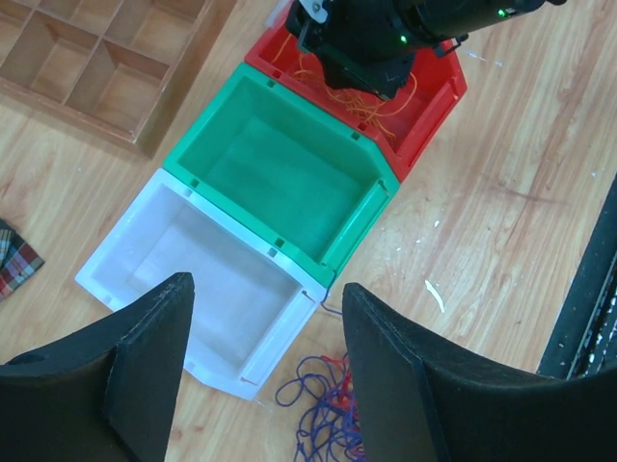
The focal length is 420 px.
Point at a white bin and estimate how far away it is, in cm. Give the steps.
Position in the image: (127, 253)
Endpoints: (117, 223), (284, 350)
Apparent span = sqrt((284 - 117)^2 + (350 - 223)^2) = 210 px
Real span: about 18.3 cm
Depth = focal length * real span / apparent span = 420 * 18.3 / 210 = 36.6 cm
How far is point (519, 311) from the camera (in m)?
0.394
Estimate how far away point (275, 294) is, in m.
0.412
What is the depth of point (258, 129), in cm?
44.1
